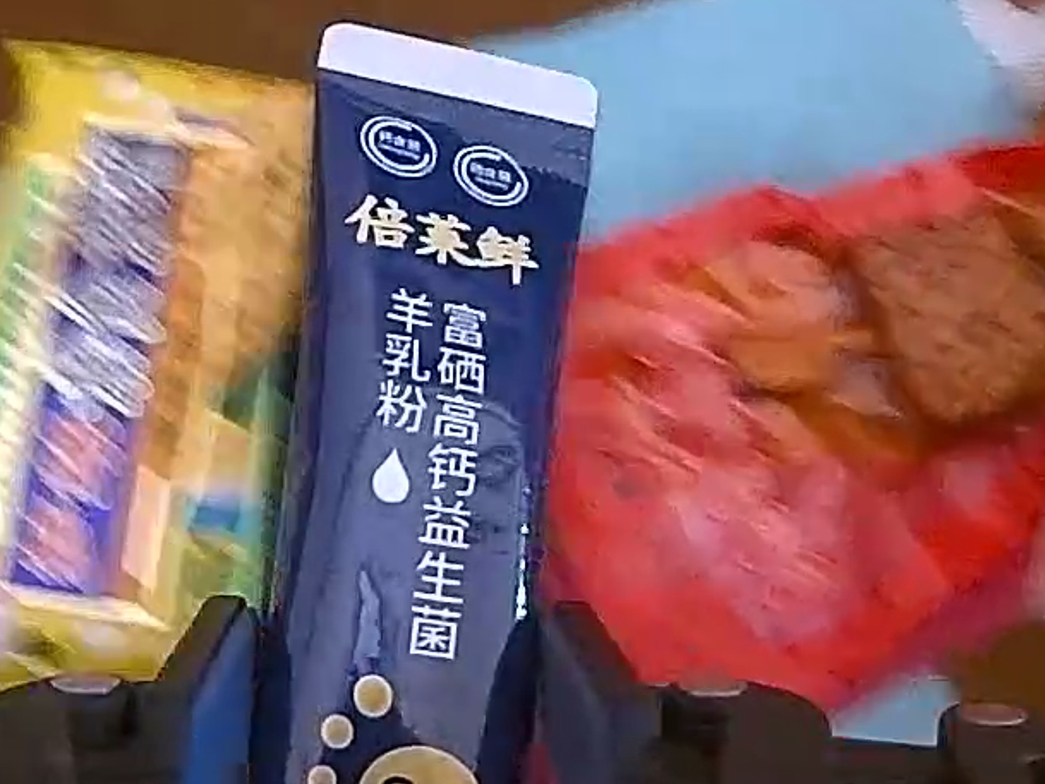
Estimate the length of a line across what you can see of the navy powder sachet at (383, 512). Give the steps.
Real size ≈ 3.1 cm
Endpoints: (284, 501), (539, 530)
Apparent size = √((539 - 284)² + (530 - 501)²) = 257 px
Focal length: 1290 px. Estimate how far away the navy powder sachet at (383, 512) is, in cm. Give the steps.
Distance from the camera = focal length · real size / apparent size = 1290 · 3.1 / 257 = 15.6 cm
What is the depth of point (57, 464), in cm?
17.4
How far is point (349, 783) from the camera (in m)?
0.135
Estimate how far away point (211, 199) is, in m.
0.190
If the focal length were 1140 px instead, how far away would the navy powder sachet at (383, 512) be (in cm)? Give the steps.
Distance from the camera = focal length · real size / apparent size = 1140 · 3.1 / 257 = 13.8 cm
